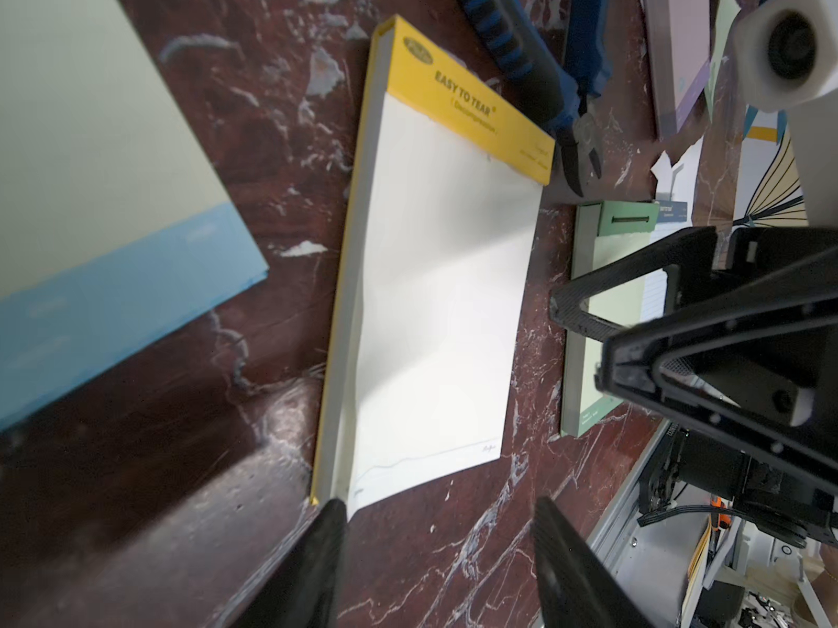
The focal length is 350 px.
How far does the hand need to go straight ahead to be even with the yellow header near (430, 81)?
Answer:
about 2.8 inches
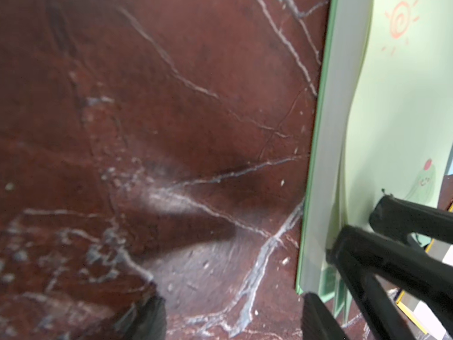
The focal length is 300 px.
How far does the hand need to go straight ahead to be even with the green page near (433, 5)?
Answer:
about 2.2 inches
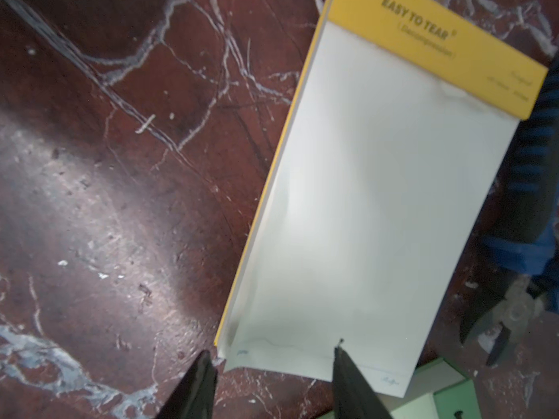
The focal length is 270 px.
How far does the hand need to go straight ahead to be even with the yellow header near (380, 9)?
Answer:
about 2.1 inches
